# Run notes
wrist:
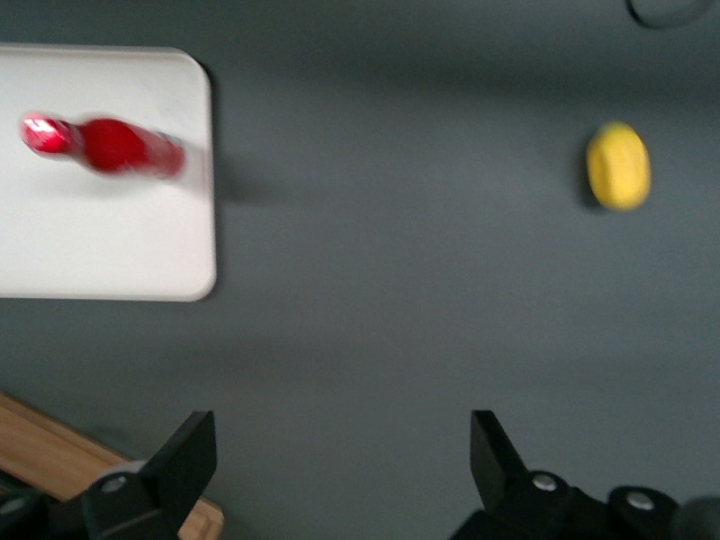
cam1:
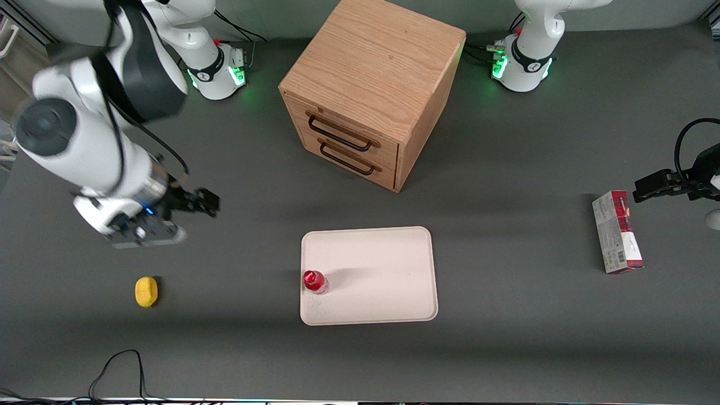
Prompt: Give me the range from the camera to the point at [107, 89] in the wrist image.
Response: 46.2 centimetres, roughly.

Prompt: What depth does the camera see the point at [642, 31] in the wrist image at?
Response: The point at [642, 31] in the wrist image sits about 47.2 centimetres away.

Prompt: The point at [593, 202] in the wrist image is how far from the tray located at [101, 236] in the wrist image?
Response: That's roughly 56.5 centimetres.

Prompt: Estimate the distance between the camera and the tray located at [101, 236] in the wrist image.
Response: Depth: 48.7 centimetres.

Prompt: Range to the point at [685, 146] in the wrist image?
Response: It's 49.5 centimetres away.

